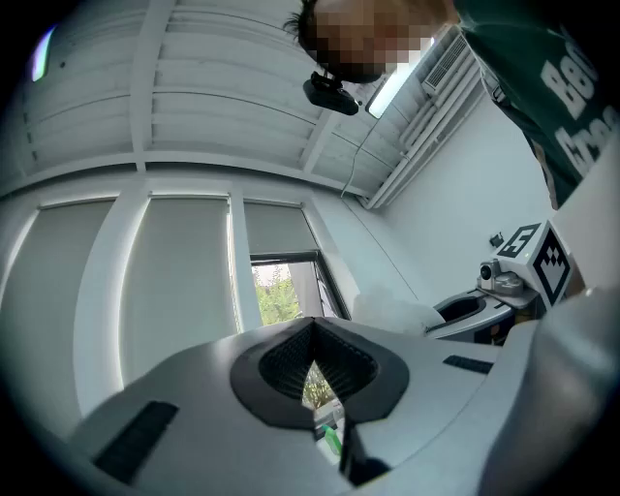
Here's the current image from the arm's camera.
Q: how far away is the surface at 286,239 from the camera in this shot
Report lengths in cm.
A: 131.9
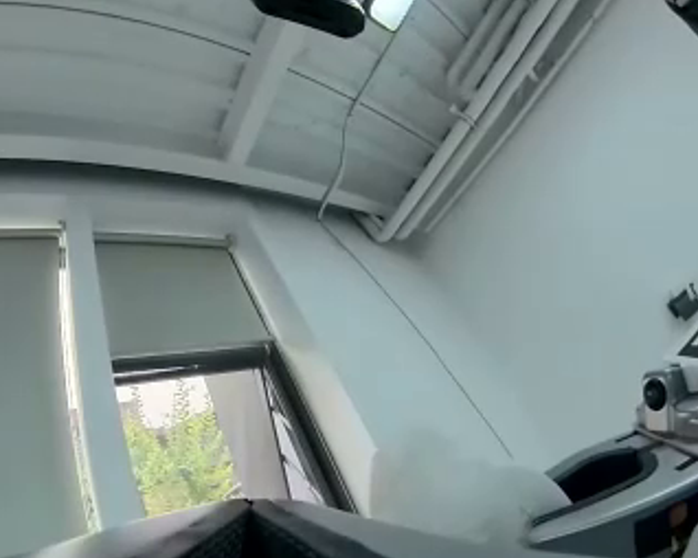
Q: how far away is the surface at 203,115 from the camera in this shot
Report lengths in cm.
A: 141.2
